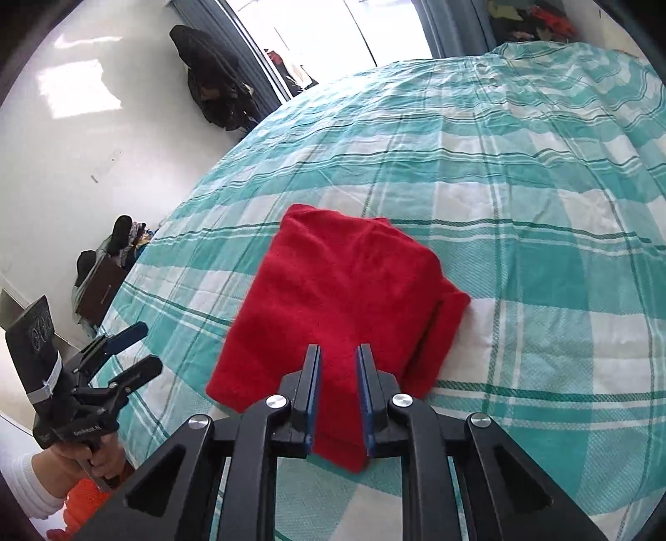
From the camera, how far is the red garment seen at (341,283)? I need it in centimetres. The distance from the camera to the red garment seen at (341,283) is 23.8 cm.
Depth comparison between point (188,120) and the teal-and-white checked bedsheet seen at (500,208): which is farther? When point (188,120) and the teal-and-white checked bedsheet seen at (500,208) are compared by camera distance, the farther is point (188,120).
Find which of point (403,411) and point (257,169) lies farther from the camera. When point (403,411) and point (257,169) are compared by camera distance, the farther is point (257,169).
